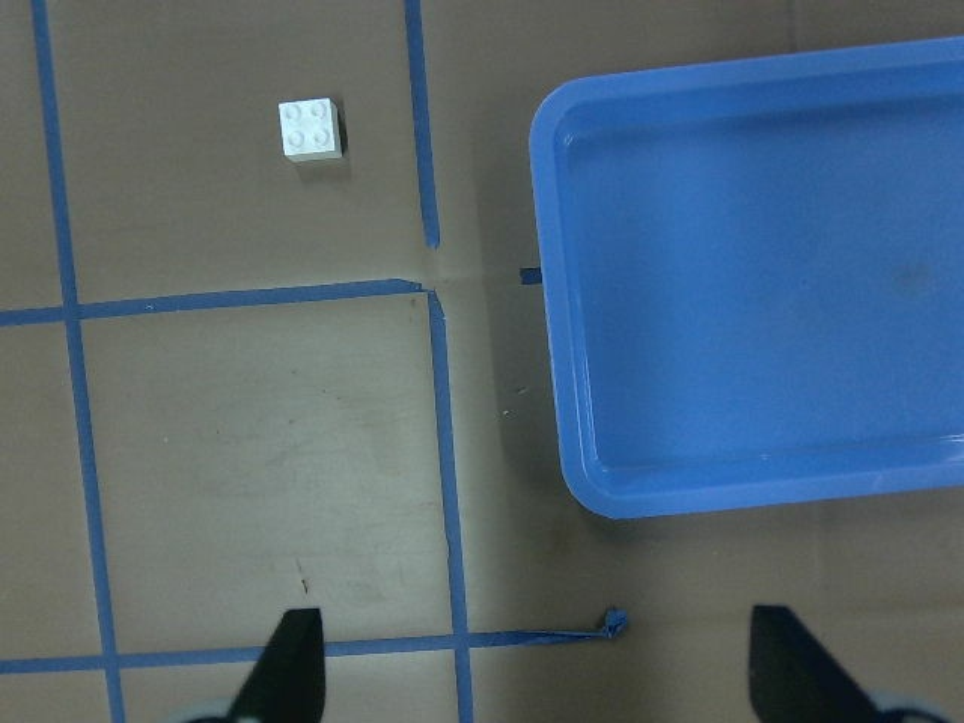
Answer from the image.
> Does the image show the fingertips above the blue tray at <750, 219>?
No.
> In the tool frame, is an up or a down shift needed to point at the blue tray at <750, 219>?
Up.
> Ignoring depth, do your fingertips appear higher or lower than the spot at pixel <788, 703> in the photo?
Higher.
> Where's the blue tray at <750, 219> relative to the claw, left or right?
Right.
